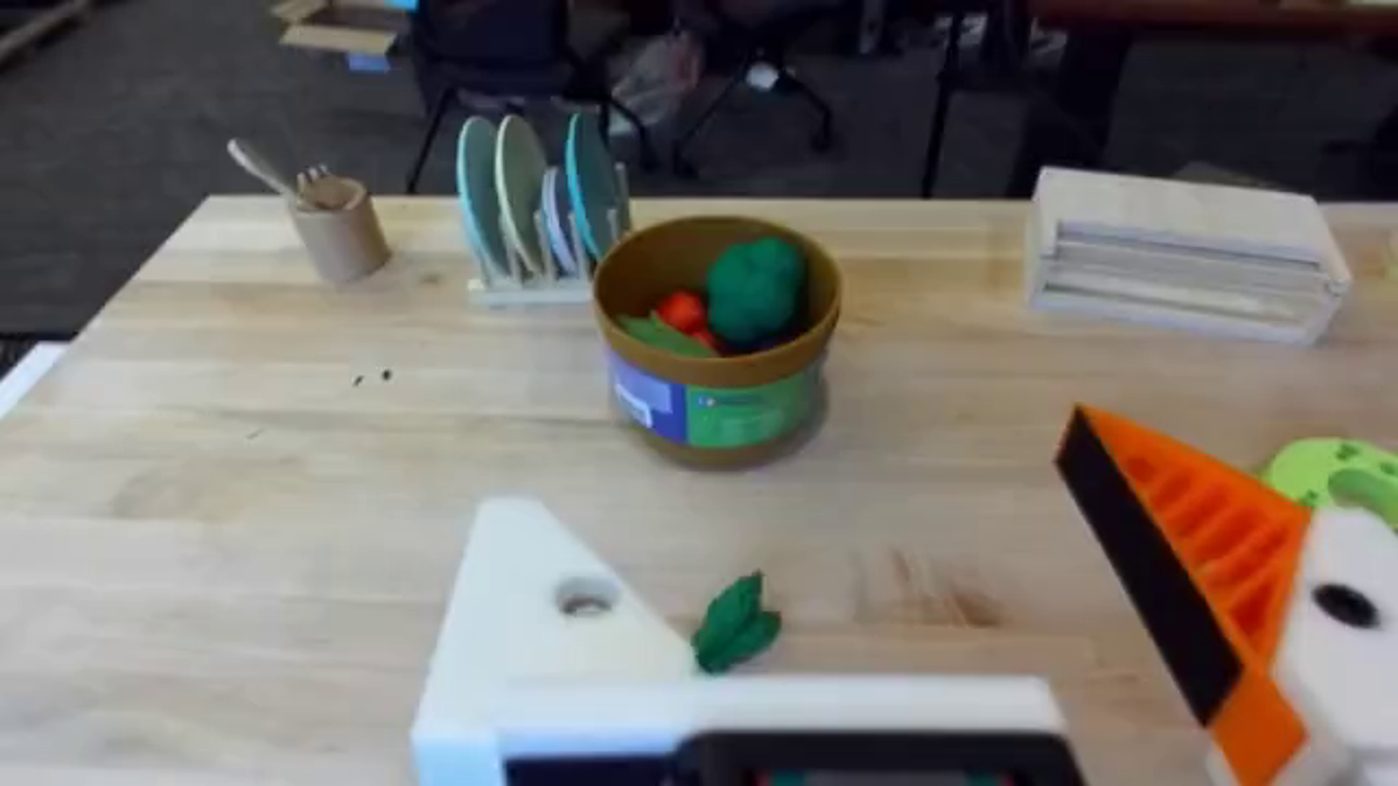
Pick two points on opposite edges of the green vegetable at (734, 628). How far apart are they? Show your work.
True span ≈ 3.2 cm
Endpoints: (718, 597), (750, 656)
Span in the image = √((750 − 718)² + (656 − 597)²) = 67 px
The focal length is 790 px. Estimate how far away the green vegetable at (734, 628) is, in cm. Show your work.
Depth = focal length × true span / span in the image = 790 × 3.2 / 67 = 37.7 cm
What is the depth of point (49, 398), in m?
0.54
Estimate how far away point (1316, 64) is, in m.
2.86
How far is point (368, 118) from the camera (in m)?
2.91
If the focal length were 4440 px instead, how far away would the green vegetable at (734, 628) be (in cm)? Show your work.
Depth = focal length × true span / span in the image = 4440 × 3.2 / 67 = 212.1 cm
